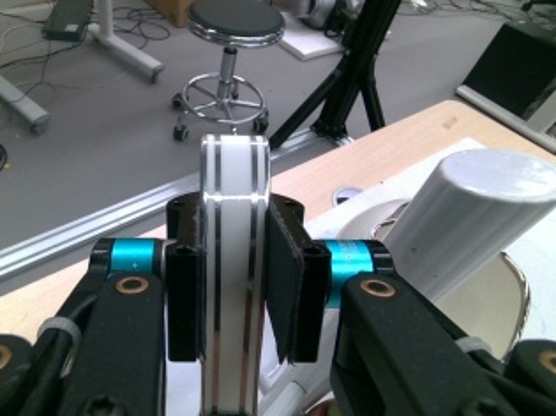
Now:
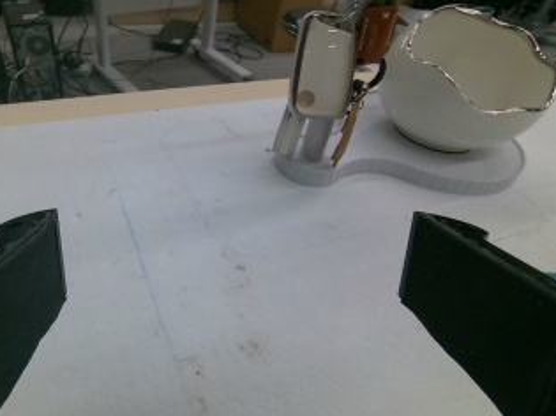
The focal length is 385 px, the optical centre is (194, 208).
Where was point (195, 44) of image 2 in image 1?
[93, 31]
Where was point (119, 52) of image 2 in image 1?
[5, 48]
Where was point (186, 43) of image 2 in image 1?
[82, 29]
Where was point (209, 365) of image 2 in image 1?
out of view
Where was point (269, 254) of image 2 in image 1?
out of view
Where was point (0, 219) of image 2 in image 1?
out of view
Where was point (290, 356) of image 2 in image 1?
out of view
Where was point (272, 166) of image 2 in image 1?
out of view
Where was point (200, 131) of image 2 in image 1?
hidden
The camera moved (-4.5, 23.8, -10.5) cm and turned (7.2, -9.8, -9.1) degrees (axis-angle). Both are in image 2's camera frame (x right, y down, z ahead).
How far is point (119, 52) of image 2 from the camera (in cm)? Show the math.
In image 1: (5, 48)
Lens distortion: small
With the camera's turn undone = (5, 48) rotated by (-7.2, 9.8, 9.1) degrees = (108, 90)
Shift in y = 90 - 52 = 38 px
Pixels from centre = 90 - 208 = -118 px
Depth = (focal length * move down - pixels from centre * move ahead) / shift = (385 * 23.8 - (-118) * (-10.5)) / 38 = (9163 - 1239) / 38 = 7924 / 38 = 208.5 cm
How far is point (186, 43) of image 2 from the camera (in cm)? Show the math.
In image 1: (82, 29)
Lens distortion: small
With the camera's turn undone = (82, 29) rotated by (-7.2, 9.8, 9.1) degrees = (178, 80)
Shift in y = 80 - 43 = 37 px
Pixels from centre = 80 - 208 = -128 px
Depth = (focal length * move down - pixels from centre * move ahead) / shift = (385 * 23.8 - (-128) * (-10.5)) / 37 = (9163 - 1344) / 37 = 7819 / 37 = 211.3 cm
